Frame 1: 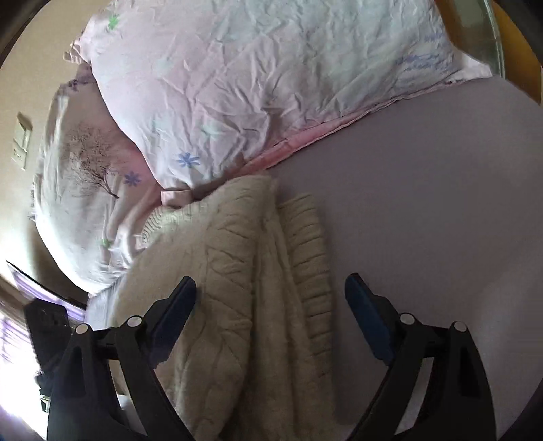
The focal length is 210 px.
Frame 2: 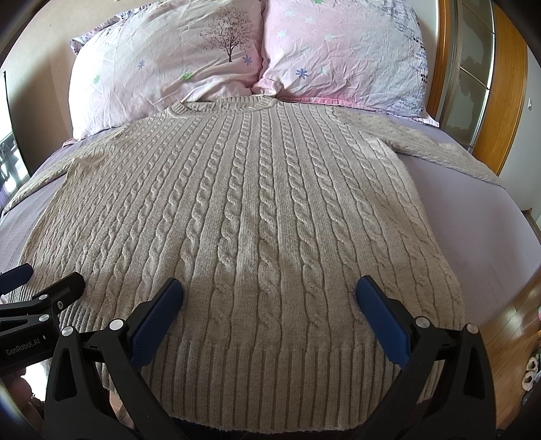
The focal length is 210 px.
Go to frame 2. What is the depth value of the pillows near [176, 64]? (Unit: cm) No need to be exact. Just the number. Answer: 32
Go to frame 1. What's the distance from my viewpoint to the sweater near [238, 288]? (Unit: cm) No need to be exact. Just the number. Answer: 12
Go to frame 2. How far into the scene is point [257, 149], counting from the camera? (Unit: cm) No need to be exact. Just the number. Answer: 25
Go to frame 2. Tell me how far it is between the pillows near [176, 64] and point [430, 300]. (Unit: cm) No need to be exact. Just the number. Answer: 55
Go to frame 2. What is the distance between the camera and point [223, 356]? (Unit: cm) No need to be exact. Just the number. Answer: 10
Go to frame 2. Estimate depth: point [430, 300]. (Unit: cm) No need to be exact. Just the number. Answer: 11
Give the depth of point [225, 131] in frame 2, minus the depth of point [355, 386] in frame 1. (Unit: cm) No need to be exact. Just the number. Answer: 20
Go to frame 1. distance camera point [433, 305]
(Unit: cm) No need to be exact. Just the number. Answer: 9
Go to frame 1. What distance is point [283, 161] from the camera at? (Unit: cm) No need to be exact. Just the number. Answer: 24
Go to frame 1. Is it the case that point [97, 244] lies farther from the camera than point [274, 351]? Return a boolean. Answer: true
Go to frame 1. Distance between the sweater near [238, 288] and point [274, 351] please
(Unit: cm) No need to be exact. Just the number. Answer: 4
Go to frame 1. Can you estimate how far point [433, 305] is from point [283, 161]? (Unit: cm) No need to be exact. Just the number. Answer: 21
